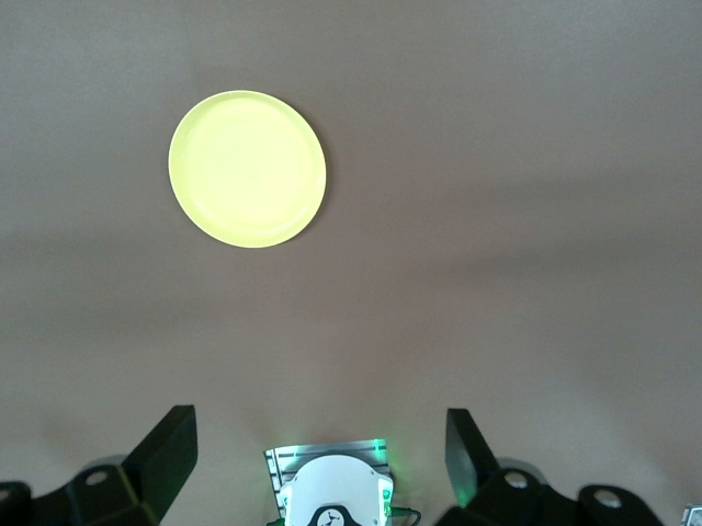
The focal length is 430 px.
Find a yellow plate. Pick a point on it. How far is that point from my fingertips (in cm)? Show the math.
Where the fingertips would meet: at (325, 419), depth ≈ 16.4 cm
Yellow plate: at (247, 169), depth ≈ 50.9 cm
Ahead = object depth - fingertip depth = 50.9 - 16.4 = 34.5 cm
Right of the fingertips ≈ -11.7 cm
Down from the fingertips ≈ -17.4 cm
Distance = √(ahead² + right² + down²) = √(34.5² + (-11.7)² + (-17.4)²) = 40.4 cm
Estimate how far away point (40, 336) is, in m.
0.59
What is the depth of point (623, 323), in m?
0.60
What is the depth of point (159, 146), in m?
0.50
